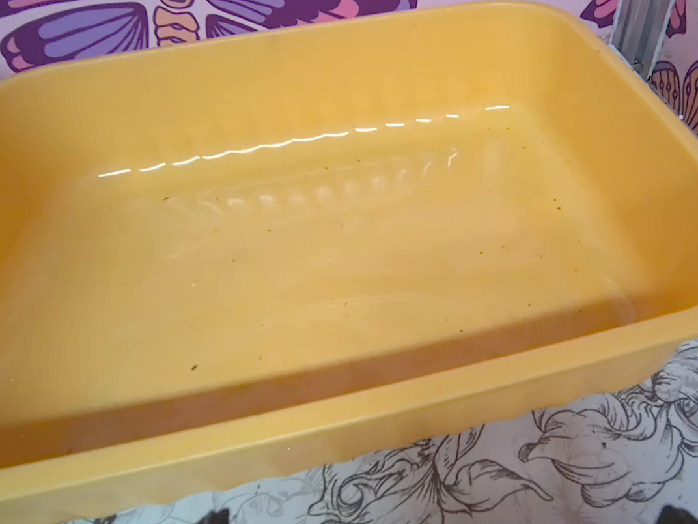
[INFO] the spot at pixel x=161, y=390 camera distance: 22.5 centimeters.
[INFO] the spot at pixel x=294, y=195 camera distance: 29.7 centimeters.
[INFO] the spot at pixel x=639, y=468 distance from lens: 15.1 centimeters.
[INFO] the spot at pixel x=540, y=237 distance from viewpoint: 23.4 centimeters.
[INFO] the spot at pixel x=411, y=44 camera distance: 29.1 centimeters.
[INFO] camera range to the spot at pixel x=284, y=314: 23.8 centimeters.
[INFO] Euclidean distance the spot at pixel x=156, y=286 to the spot at pixel x=540, y=237: 21.5 centimeters.
[INFO] real distance the spot at pixel x=639, y=468 to the spot at pixel x=284, y=314: 17.7 centimeters.
